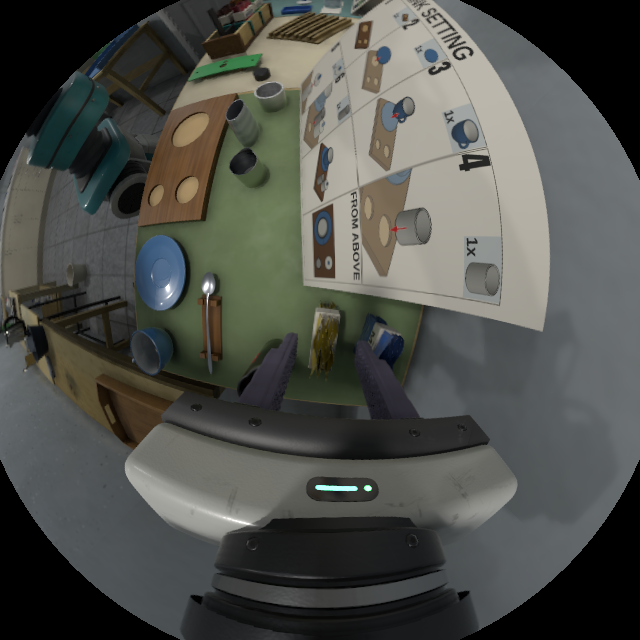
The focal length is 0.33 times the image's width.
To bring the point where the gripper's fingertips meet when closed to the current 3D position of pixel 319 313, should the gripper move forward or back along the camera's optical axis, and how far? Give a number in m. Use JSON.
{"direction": "forward", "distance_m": 0.034}

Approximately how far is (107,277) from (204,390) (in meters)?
1.759

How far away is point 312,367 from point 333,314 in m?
0.067

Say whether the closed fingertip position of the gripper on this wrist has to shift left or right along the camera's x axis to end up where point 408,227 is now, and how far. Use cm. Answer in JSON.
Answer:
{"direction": "right", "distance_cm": 6.2}

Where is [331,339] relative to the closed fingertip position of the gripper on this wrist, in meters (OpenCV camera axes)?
(0.007, -0.005, 0.042)

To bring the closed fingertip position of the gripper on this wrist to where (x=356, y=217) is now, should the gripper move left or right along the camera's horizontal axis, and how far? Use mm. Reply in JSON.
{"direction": "right", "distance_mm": 30}

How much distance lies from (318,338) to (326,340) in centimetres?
2.6

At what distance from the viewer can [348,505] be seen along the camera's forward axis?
0.121ft

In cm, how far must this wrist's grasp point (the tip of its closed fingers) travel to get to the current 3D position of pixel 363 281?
7.5

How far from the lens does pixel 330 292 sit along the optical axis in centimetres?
33.0

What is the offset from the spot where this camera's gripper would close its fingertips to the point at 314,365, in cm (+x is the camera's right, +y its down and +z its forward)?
(-1.3, 2.4, 3.0)

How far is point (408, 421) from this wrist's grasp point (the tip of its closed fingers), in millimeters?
138

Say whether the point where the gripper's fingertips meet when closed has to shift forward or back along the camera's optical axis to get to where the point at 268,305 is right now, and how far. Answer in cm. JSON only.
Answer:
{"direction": "forward", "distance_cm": 13.1}

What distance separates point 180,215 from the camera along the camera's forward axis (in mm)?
279

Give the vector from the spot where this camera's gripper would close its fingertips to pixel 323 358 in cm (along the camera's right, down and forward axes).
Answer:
(-0.3, 1.5, 2.4)

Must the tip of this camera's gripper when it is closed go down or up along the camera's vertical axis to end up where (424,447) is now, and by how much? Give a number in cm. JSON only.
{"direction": "down", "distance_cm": 1.7}

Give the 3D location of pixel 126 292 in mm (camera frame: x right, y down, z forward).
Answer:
(-1503, -214, 1134)

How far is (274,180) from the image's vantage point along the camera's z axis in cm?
28.5

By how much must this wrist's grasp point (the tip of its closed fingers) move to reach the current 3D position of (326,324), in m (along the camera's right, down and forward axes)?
(0.000, -0.023, 0.022)

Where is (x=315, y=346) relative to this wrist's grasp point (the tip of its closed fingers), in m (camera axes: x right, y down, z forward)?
(-0.012, 0.002, 0.031)
